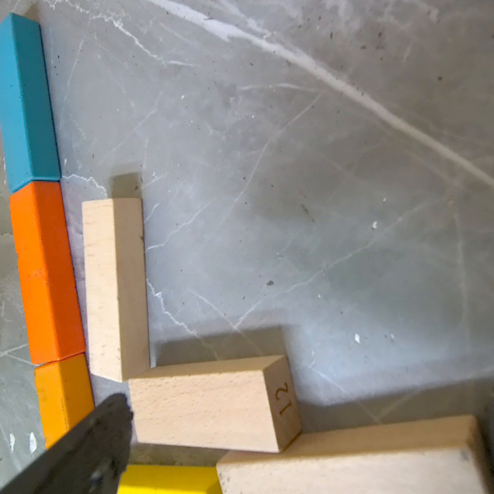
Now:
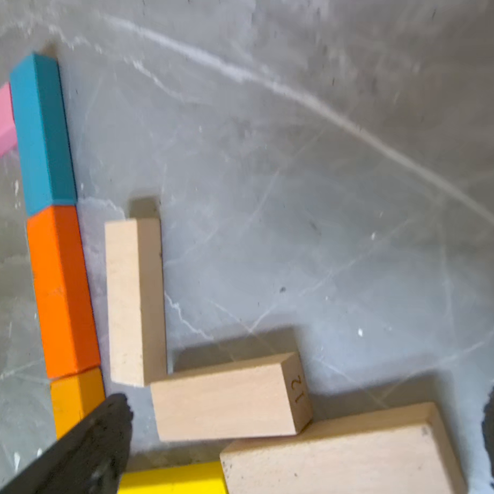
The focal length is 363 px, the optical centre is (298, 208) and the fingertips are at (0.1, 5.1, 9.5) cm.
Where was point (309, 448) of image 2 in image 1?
[318, 466]
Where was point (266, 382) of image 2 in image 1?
[247, 389]
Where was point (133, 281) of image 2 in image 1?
[111, 266]
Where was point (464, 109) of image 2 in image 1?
out of view
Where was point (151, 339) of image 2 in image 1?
[131, 330]
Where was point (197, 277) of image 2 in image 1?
[179, 264]
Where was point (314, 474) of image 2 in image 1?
out of view
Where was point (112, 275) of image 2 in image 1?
[90, 259]
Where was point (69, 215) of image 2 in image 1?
[52, 193]
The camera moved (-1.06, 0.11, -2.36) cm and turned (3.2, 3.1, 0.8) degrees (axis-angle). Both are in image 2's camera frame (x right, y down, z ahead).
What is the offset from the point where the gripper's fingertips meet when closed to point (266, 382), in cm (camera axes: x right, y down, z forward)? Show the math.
Match in image 1: (247, 389)
Lens distortion: small
Without the rotation = (247, 389) rotated by (-3.2, -3.1, -0.8) degrees = (228, 418)
Parallax in x = 228 - 266 = -38 px
Pixels from centre = 228 - 298 = -70 px
Depth = (focal length * move right - pixels from centre * move ahead) / parallax = (363 * (-1.06) - (-70) * (-2.36)) / (-38) = (-384.78 - 165.2) / (-38) = -549.98 / (-38) = 14.5 cm
Right of the camera ~ -1.3 cm
Down from the camera ~ 6.5 cm
Offset = (right, down, depth) - fingertips = (-1.3, 6.5, 14.5) - (0.1, 5.1, 9.5) = (-1.4, 1.4, 5.0) cm
Between the fingers? no
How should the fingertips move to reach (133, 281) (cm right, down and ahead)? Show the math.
Match in image 1: (111, 266)
Lens distortion: small
Without the rotation = (111, 266) rotated by (-3.2, -3.1, -0.8) degrees = (84, 292)
Parallax in x = 84 - 133 = -49 px
Pixels from centre = 84 - 298 = -214 px
Depth = (focal length * move right - pixels from centre * move ahead) / parallax = (363 * (-1.06) - (-214) * (-2.36)) / (-49) = (-384.78 - 505.04) / (-49) = -889.82 / (-49) = 18.2 cm
Right of the camera ~ -8.3 cm
Down from the camera ~ 3.4 cm
Offset = (right, down, depth) - fingertips = (-8.3, 3.4, 18.2) - (0.1, 5.1, 9.5) = (-8.4, -1.7, 8.7) cm
Between the fingers? no
